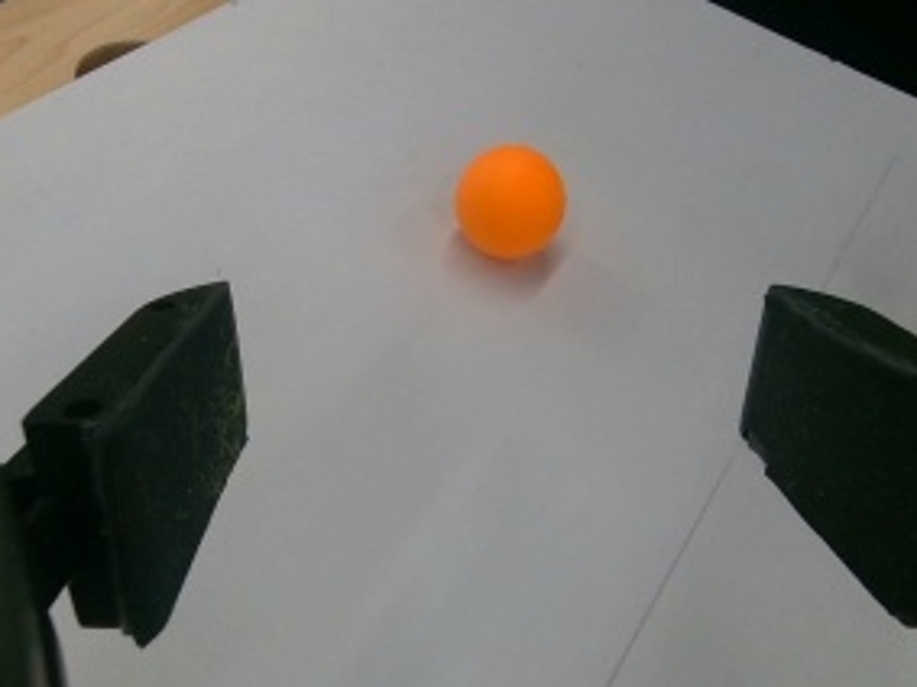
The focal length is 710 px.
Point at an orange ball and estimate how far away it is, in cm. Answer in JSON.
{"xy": [510, 202], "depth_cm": 24.0}
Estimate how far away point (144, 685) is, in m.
0.17
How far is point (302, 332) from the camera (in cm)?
23.8
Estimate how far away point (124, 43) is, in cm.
34.9
